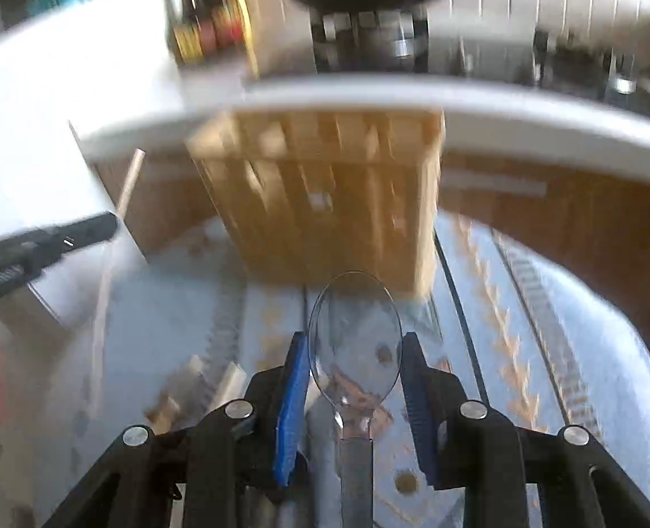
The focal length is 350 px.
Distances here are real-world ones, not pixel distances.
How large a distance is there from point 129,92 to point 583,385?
85.8 centimetres

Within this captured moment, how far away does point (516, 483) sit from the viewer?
49 millimetres

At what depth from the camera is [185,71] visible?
2.355 feet

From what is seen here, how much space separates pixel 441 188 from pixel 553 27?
2.218ft

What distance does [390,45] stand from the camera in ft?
1.705

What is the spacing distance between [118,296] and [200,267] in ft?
0.390

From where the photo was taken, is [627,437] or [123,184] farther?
[123,184]

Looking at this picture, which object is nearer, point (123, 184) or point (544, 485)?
point (544, 485)

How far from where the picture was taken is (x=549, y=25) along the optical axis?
23.02 inches

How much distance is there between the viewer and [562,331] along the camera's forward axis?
244 millimetres

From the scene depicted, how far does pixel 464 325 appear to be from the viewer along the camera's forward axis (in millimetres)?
272

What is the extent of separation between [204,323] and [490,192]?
375 millimetres

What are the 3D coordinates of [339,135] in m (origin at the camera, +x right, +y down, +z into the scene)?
(0.011, -0.110, 0.282)

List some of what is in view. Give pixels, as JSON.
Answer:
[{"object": "spoon", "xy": [355, 345]}]

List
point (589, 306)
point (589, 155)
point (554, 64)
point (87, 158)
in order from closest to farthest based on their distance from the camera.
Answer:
point (589, 306) → point (589, 155) → point (554, 64) → point (87, 158)

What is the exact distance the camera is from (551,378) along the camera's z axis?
22.2 centimetres

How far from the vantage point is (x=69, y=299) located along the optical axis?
525mm

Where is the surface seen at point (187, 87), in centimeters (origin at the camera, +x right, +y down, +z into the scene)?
(-27.1, -33.6, 57.2)
